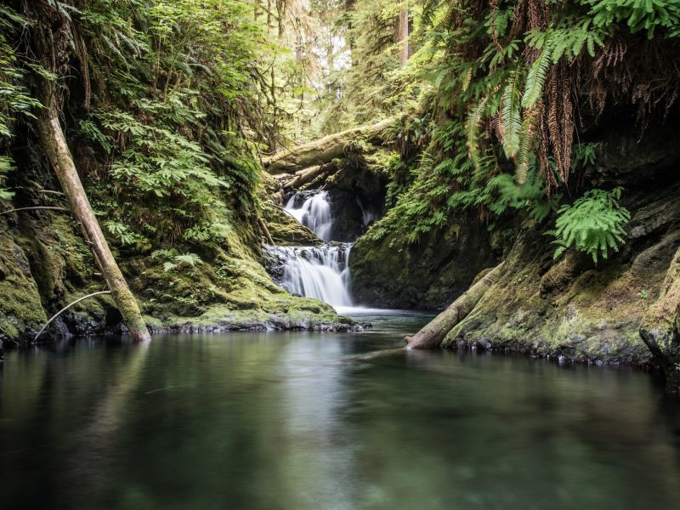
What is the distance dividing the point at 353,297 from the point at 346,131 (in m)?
6.57

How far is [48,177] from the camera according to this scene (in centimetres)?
993

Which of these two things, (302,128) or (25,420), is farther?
(302,128)

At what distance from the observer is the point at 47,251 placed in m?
9.01

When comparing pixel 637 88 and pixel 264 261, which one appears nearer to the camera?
pixel 637 88

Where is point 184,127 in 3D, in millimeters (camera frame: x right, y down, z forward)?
(-3479, -2829, 12153)

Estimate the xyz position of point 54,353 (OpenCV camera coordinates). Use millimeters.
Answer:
(-3848, 1324, 7271)

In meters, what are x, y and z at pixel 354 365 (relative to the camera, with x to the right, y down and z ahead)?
(0.18, 1.36, 6.80)

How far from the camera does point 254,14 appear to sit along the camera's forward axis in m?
13.9

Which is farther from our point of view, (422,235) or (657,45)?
(422,235)

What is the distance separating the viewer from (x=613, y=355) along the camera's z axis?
21.1ft

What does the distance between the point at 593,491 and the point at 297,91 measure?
460 inches

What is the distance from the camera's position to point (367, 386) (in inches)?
221

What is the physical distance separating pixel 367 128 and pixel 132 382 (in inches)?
615

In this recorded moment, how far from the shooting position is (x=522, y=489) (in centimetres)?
296

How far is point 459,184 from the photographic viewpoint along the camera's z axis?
43.1 ft

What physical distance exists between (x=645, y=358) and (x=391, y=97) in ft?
48.2

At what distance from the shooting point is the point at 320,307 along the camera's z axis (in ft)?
37.7

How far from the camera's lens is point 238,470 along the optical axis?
3.20 m

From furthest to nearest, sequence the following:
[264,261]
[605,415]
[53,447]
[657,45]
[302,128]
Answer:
1. [302,128]
2. [264,261]
3. [657,45]
4. [605,415]
5. [53,447]

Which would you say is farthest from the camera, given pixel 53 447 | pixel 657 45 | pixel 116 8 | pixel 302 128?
pixel 302 128

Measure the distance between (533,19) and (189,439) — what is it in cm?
531

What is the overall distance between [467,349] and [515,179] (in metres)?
2.49
